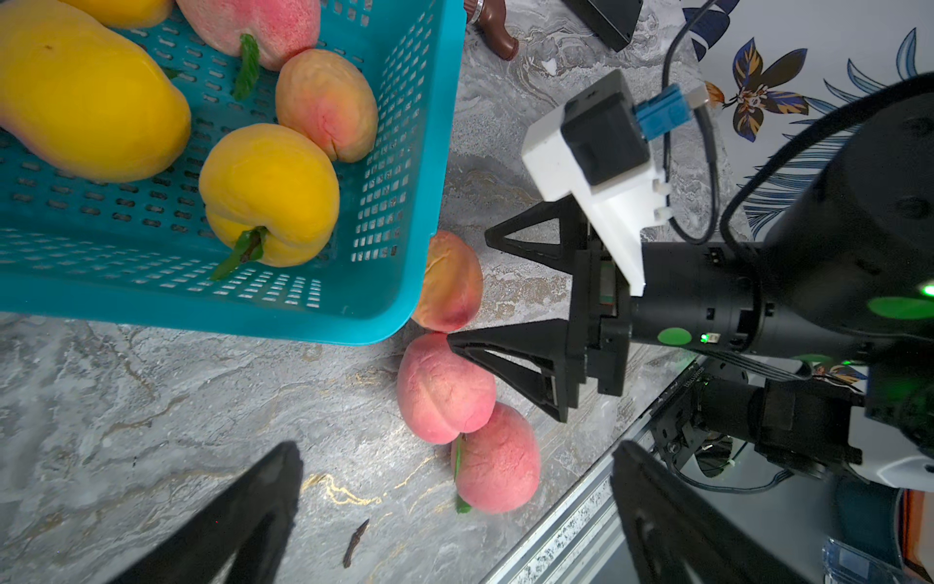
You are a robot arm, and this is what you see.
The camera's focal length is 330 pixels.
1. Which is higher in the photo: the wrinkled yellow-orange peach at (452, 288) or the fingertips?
the wrinkled yellow-orange peach at (452, 288)
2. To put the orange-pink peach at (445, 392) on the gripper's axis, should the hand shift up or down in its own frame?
down
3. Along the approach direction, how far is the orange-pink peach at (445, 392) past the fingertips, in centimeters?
10.2
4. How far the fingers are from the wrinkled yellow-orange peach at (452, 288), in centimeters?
14.2
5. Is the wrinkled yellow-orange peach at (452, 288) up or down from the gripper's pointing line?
down
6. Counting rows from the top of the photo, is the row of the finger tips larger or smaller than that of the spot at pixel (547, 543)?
smaller
